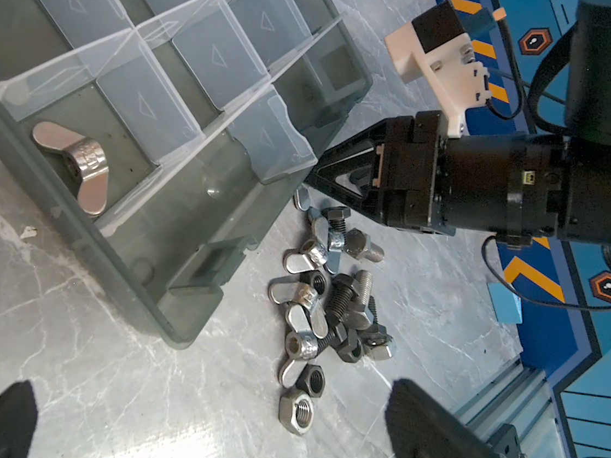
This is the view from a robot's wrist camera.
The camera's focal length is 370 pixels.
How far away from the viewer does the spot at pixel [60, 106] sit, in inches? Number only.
6.9
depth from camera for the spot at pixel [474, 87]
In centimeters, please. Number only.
27.5
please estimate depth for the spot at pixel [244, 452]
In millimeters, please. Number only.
247
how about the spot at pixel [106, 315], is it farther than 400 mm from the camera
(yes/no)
No.
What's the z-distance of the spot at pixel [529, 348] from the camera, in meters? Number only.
0.766
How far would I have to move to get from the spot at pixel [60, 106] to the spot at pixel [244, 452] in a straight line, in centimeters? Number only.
23.0
